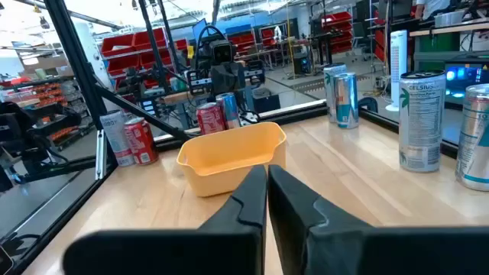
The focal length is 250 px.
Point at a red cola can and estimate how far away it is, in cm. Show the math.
Position in the image: (138, 134)
Edge pixels: (129, 144), (152, 137)
Size in pixels = √((152 - 129)² + (144 - 137)²) = 24 px
Actual size ≈ 6.2 cm
Distance from the camera = focal length × actual size / size in pixels = 250 × 6.2 / 24 = 64.6 cm
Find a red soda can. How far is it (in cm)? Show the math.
Position in the image: (209, 113)
Edge pixels: (197, 121), (221, 115)
Size in pixels = √((221 - 197)² + (121 - 115)²) = 25 px
Actual size ≈ 6.4 cm
Distance from the camera = focal length × actual size / size in pixels = 250 × 6.4 / 25 = 64.0 cm
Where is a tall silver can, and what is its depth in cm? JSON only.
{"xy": [333, 69], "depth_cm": 65.3}
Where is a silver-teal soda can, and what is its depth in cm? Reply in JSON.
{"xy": [345, 79], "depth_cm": 60.9}
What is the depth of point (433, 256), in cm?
3.6
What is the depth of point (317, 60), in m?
4.879
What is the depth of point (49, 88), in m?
3.641
